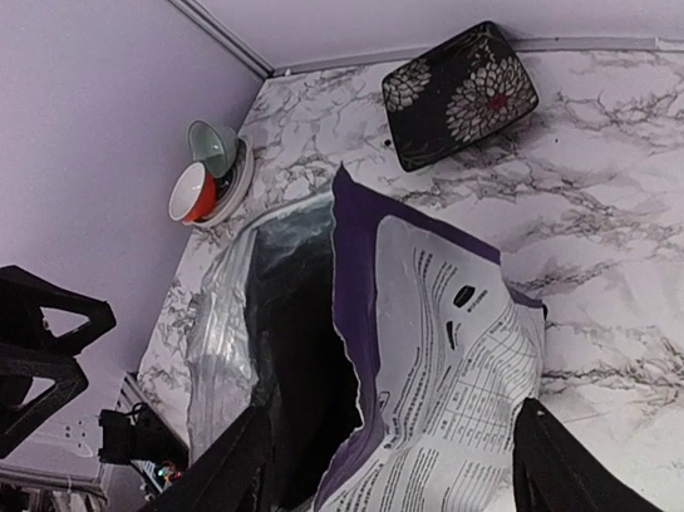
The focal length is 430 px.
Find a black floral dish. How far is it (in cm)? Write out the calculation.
Location: (464, 90)
Opposite edges: (390, 127), (520, 61)
Apparent size = sqrt((520 - 390)**2 + (127 - 61)**2) = 146 px
Actual size ~ 19.6 cm
Distance from the camera = focal length * actual size / apparent size = 430 * 19.6 / 146 = 57.7 cm
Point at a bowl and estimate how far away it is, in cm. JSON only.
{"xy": [193, 197], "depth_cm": 76.5}
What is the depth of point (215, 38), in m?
0.835
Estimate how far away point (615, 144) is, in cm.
42.3
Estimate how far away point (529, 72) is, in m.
0.527
